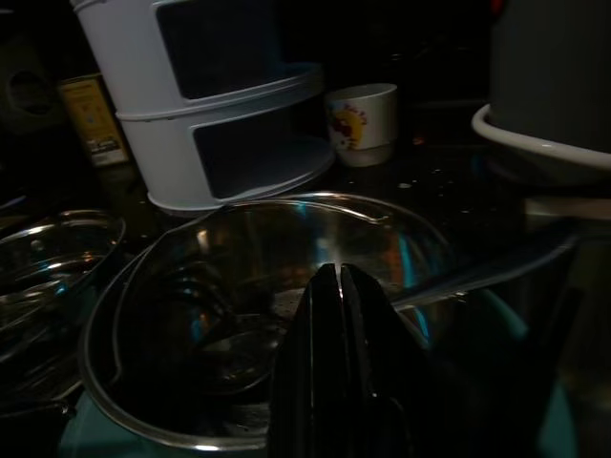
Prompt: Pixel (230, 239) is less than 10 cm from camera, true? Write 1 for yes and 0 for no.
Response: 0

Prompt: Pixel (230, 239) is how far from pixel (417, 134)? Give it in cm. Number only.
Response: 32.3

Prompt: which is nearer, pixel (127, 15) or pixel (356, 269)
Response: pixel (356, 269)

